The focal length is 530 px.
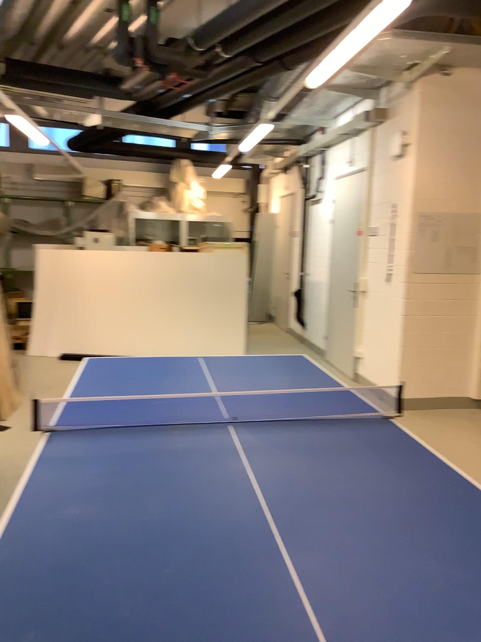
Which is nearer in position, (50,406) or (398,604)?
(398,604)

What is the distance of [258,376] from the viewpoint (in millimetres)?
3064

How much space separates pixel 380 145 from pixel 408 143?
0.26 metres

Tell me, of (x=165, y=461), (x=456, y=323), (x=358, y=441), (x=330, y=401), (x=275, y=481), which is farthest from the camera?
(x=456, y=323)

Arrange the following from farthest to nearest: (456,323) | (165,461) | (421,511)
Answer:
1. (456,323)
2. (165,461)
3. (421,511)

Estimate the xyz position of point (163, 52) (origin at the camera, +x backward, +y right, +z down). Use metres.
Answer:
(-4.11, -0.59, -2.01)

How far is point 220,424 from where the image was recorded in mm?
2266

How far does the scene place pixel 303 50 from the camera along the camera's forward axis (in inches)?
164

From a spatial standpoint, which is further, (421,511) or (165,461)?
(165,461)

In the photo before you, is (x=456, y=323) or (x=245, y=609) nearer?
(x=245, y=609)

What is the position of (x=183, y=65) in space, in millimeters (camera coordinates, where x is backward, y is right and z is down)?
(-4336, -459, -2017)

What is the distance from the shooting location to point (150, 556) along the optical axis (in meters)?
1.34

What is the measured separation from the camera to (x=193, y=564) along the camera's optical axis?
4.33ft

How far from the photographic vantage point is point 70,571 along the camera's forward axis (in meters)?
1.28

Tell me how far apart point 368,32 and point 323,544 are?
281 centimetres

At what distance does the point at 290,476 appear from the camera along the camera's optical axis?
5.98 ft

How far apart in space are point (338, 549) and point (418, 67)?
4.16 metres

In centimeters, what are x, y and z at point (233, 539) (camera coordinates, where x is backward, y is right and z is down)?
(-144, -2, 61)

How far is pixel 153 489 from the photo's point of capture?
1.70 m

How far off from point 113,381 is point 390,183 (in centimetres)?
324

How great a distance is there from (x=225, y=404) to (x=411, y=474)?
2.75ft

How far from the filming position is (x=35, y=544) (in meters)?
1.39

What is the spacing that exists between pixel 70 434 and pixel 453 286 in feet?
12.6
